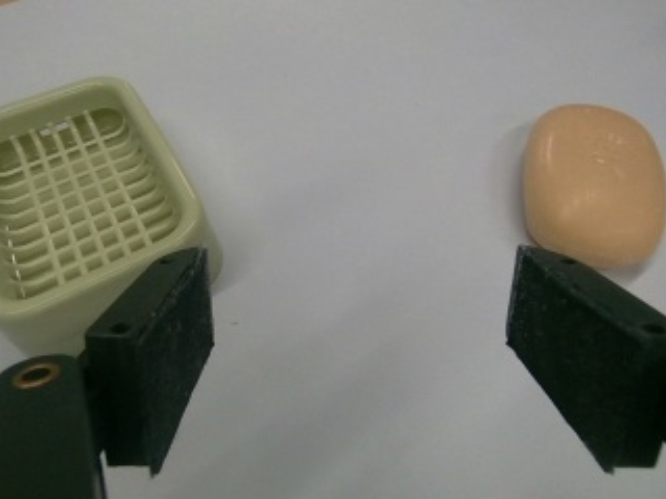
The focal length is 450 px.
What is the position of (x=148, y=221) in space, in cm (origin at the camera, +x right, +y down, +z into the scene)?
(-7.6, -1.2, 18.4)

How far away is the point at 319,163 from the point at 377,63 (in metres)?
0.09

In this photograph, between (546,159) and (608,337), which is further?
(546,159)

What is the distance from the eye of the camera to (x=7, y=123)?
20.1 cm

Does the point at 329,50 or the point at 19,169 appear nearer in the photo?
the point at 19,169

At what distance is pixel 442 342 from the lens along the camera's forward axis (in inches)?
6.81

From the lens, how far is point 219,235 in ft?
0.66

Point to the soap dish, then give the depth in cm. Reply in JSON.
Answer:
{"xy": [71, 208], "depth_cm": 18.5}

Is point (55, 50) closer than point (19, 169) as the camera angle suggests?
No

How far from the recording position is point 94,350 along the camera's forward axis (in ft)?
0.21

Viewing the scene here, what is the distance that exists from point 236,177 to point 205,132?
4.0cm

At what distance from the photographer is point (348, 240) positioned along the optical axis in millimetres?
200

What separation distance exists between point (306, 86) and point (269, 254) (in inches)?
4.76

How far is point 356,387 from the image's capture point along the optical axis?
0.16 meters

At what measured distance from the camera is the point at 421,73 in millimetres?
273

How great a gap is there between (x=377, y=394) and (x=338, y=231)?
74 millimetres

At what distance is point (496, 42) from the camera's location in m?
0.29

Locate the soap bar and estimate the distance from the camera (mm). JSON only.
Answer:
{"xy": [596, 186], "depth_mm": 191}

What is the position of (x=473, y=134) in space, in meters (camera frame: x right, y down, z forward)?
(0.074, -0.061, 0.242)
